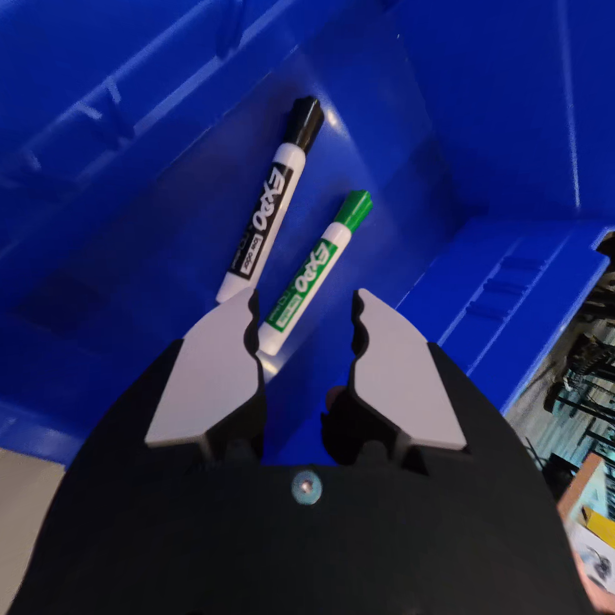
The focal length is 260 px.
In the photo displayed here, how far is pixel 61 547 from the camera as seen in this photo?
45 millimetres

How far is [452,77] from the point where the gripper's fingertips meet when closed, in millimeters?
170

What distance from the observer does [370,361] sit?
0.276ft

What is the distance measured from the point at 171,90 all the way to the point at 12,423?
0.392 ft

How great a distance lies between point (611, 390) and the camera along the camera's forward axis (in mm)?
3259

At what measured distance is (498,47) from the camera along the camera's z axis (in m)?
0.142

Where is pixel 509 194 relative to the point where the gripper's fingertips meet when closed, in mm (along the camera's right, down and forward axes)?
(158, -80, 57)

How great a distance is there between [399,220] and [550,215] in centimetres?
10.9

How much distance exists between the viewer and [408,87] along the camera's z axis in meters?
0.179

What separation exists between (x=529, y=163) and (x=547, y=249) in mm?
61

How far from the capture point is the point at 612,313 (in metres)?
2.075

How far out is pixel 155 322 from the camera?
0.465 feet

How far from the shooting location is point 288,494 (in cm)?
4.9

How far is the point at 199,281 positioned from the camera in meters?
0.147

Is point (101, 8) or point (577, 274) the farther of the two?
point (577, 274)

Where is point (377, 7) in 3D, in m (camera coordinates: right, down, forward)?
(0.042, -0.181, 0.155)

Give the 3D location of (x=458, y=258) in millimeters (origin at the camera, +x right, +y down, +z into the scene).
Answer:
(130, -42, 222)

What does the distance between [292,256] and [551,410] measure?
3.910 m

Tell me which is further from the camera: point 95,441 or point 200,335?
point 200,335

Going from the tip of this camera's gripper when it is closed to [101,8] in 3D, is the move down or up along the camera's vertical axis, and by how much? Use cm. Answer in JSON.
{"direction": "up", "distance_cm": 4.3}

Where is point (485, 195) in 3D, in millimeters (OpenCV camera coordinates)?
(148, -93, 214)

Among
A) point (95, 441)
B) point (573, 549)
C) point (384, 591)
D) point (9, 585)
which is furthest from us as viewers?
point (573, 549)

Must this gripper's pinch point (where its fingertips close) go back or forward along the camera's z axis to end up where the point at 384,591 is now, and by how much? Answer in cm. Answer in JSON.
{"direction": "back", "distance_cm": 10.6}

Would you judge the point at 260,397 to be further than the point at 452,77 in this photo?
No

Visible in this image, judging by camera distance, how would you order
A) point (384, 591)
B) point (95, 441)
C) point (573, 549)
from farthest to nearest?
point (573, 549)
point (95, 441)
point (384, 591)

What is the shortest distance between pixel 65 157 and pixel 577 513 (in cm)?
161.9

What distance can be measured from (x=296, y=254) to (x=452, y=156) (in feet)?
0.505
